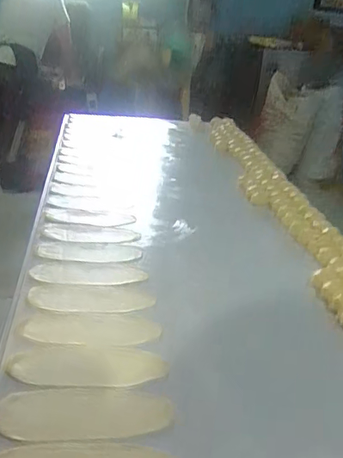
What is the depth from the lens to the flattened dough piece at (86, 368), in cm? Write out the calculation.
Edge pixels: (5, 366), (167, 366)
Physical span across the view ≈ 25.2 cm
Apparent span = 167 - 5 = 162 px
Focal length ≈ 490 px
Depth = focal length · physical span / apparent span = 490 · 25.2 / 162 = 76.2 cm
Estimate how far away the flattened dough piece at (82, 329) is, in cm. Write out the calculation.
Edge pixels: (19, 327), (161, 331)
Physical span across the view ≈ 24.5 cm
Apparent span = √((161 - 19)² + (331 - 327)²) = 142 px
Depth = focal length · physical span / apparent span = 490 · 24.5 / 142 = 84.5 cm
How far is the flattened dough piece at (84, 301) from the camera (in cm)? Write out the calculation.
Edge pixels: (27, 297), (155, 300)
Physical span across the view ≈ 24.4 cm
Apparent span = √((155 - 27)² + (300 - 297)²) = 128 px
Depth = focal length · physical span / apparent span = 490 · 24.4 / 128 = 93.4 cm
